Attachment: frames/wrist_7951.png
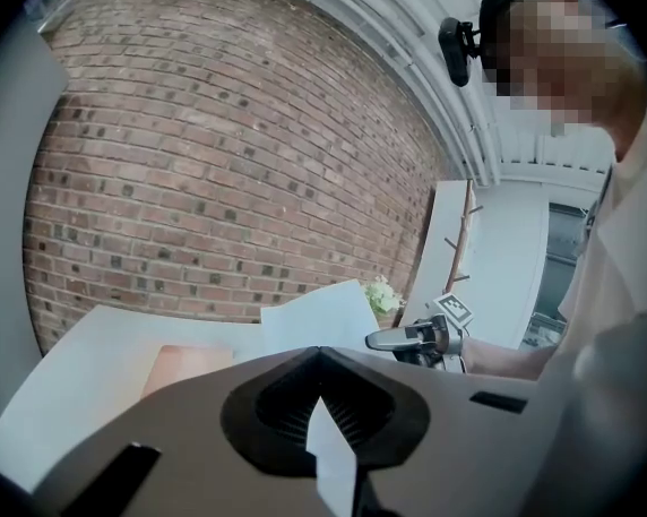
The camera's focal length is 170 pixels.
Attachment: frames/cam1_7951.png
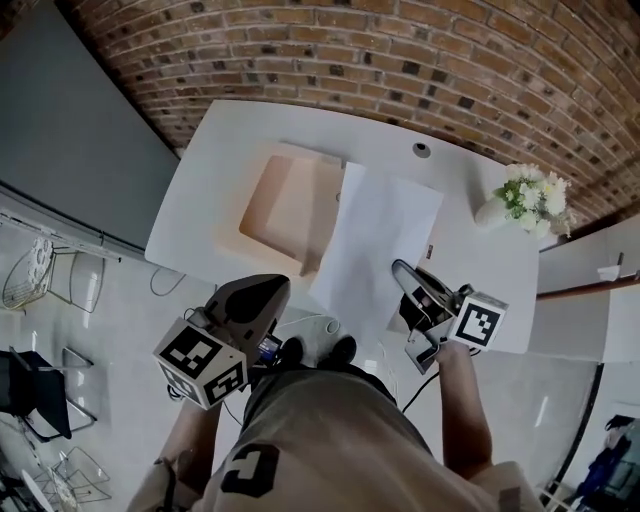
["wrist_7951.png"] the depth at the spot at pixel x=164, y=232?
432 millimetres, roughly.

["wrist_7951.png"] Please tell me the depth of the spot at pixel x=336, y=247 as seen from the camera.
The spot at pixel x=336, y=247 sits about 835 millimetres away.

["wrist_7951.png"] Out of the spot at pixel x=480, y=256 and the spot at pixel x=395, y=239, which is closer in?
The spot at pixel x=395, y=239, I think.

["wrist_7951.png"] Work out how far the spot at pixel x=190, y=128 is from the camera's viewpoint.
400 millimetres from the camera.

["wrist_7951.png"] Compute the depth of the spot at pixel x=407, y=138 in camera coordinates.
Depth: 1003 millimetres.

